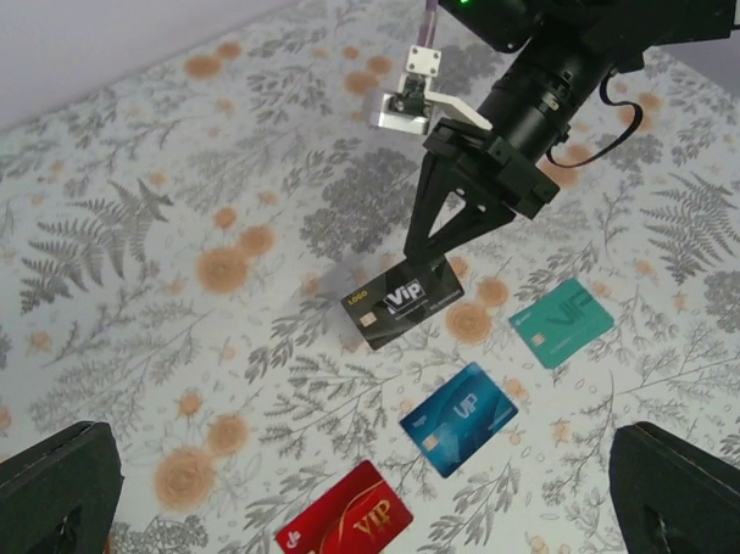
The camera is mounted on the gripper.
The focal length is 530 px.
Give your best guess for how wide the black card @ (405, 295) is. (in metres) roughly 0.046 m
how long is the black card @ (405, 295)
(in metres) I'd guess 0.084 m.
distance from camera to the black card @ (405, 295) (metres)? Estimated at 0.402 m.
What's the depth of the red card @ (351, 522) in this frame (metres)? 0.372 m.
